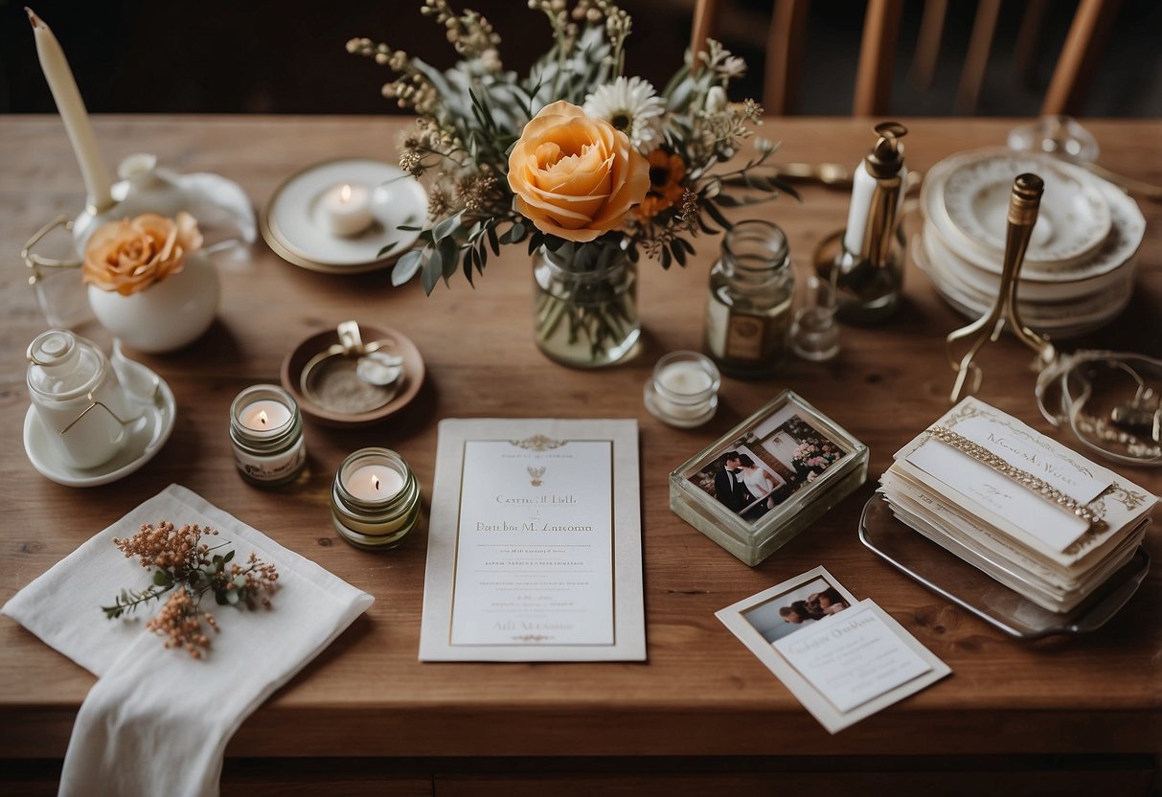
What is the distance between the white ceramic plate @ x=1030, y=314 and the gold embossed card @ x=1016, y=504, measured point to point? Round it.
Approximately 0.2m.
How far away does the tall white taper candle @ x=74, y=115 sit from the point where this was shot? Round it.
Approximately 1.3m.
